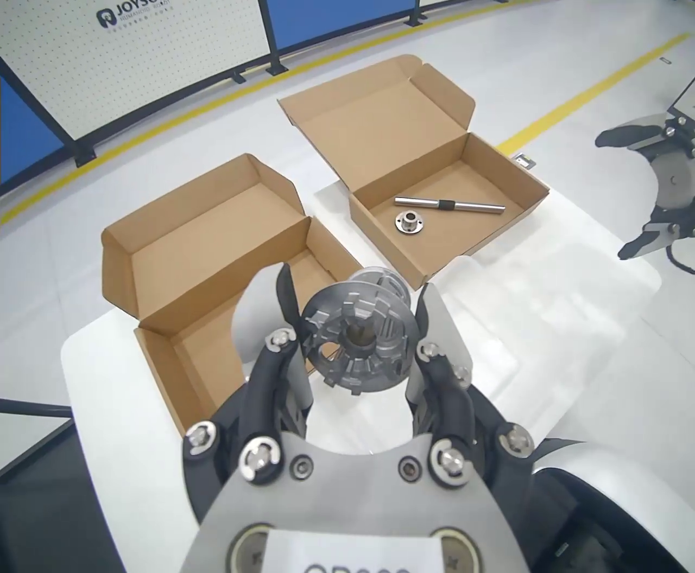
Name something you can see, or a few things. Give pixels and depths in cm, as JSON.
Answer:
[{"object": "hub", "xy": [357, 341], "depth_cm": 12.1}]

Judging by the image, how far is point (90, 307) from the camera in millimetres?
1137

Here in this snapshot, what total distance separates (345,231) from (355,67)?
72.04 inches

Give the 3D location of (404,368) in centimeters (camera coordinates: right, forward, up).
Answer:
(3.0, 12.0, -3.8)

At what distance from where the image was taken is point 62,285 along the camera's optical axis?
1201mm

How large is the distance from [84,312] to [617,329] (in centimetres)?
180.2

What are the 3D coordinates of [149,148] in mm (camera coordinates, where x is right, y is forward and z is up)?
(-1174, 1521, 851)

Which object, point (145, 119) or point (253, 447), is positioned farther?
point (145, 119)

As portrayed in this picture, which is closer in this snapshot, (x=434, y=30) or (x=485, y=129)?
(x=485, y=129)

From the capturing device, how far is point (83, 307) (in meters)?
1.141

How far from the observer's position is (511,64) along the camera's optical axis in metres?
1.709

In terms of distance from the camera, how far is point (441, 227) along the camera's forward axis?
1.684ft

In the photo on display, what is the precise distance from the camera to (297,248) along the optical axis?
49.7 cm

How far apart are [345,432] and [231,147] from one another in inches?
62.62

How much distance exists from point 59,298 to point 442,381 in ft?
5.849

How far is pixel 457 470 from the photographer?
58 millimetres

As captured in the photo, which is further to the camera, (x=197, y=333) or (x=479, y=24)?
(x=479, y=24)

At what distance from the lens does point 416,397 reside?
0.092 meters
